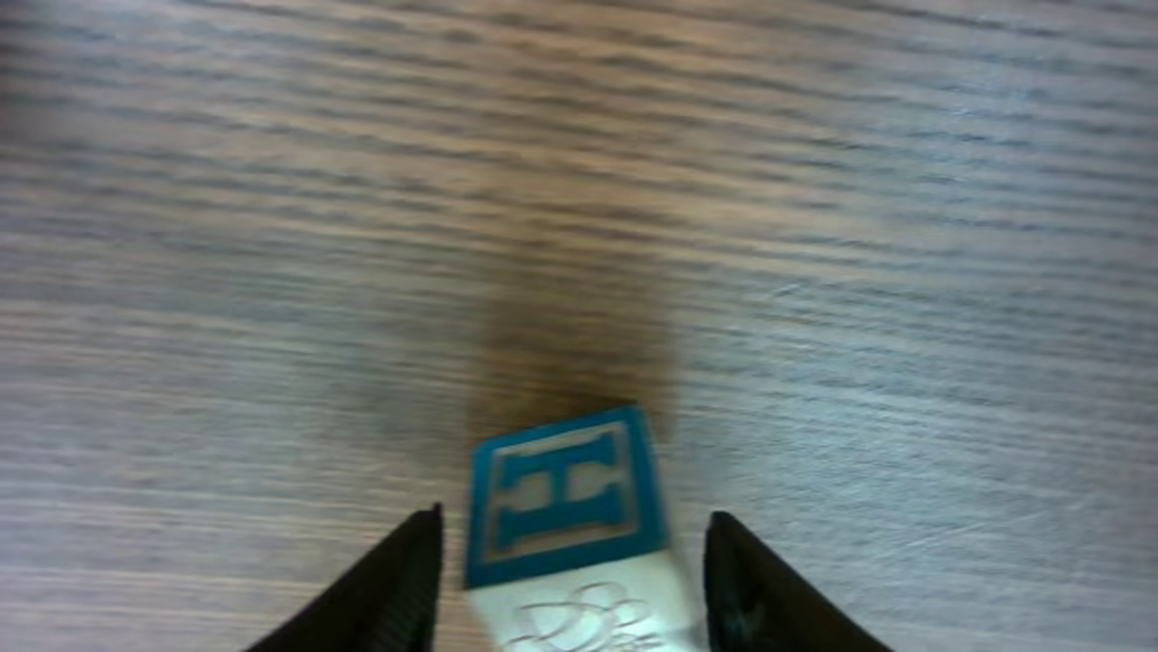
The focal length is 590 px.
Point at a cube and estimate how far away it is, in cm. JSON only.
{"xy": [576, 578], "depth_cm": 8.1}
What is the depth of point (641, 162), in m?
0.080
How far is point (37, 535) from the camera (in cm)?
11.4
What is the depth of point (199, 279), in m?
0.087
